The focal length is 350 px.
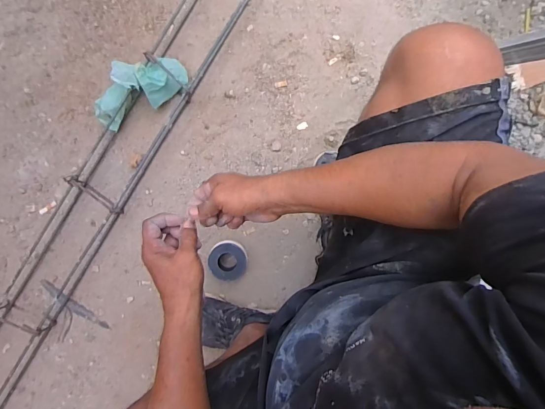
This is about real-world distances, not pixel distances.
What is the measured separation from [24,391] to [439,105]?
1.01 m

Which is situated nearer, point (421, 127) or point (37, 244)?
point (421, 127)

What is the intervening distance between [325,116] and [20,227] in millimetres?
728

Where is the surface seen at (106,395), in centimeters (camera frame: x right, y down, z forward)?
(-38.6, 44.6, 80.7)

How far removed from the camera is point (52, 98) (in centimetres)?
75.2

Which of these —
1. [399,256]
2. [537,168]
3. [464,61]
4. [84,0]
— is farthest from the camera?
[84,0]

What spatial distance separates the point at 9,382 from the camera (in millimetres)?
771

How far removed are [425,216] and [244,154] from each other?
48.5cm

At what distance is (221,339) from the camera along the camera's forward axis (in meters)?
0.75

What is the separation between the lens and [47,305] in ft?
2.56

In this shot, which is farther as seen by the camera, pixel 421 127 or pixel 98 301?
pixel 98 301

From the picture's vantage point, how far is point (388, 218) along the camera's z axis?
1.305 ft

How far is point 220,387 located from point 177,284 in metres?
0.17

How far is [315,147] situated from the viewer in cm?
78.9

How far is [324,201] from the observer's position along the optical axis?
0.43m

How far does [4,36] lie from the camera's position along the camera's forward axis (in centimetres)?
74.7

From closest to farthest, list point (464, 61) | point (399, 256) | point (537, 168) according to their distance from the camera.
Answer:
point (537, 168) < point (464, 61) < point (399, 256)

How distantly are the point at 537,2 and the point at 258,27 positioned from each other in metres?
0.62

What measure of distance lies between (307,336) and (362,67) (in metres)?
0.61

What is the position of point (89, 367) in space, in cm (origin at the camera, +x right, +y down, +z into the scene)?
(-41.8, 37.3, 79.4)

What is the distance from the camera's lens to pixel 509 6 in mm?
776

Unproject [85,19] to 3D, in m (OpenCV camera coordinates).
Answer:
(-0.404, -0.398, 0.746)

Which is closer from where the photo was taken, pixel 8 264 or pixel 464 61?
pixel 464 61
